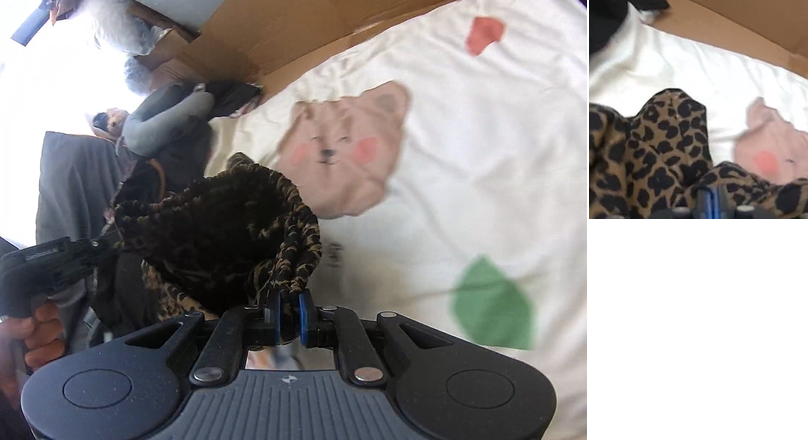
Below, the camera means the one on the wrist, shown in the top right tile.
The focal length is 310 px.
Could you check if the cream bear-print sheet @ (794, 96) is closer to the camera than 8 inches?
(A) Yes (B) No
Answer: B
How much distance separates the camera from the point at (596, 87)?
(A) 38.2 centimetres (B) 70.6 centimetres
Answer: A
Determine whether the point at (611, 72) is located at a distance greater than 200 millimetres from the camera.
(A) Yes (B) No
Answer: A
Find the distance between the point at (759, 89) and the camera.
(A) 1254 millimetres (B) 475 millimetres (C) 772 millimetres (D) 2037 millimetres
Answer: B
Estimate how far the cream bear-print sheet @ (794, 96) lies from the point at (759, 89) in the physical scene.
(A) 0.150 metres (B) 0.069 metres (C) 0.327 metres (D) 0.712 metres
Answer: B
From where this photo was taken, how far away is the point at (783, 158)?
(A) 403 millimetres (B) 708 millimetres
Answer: A
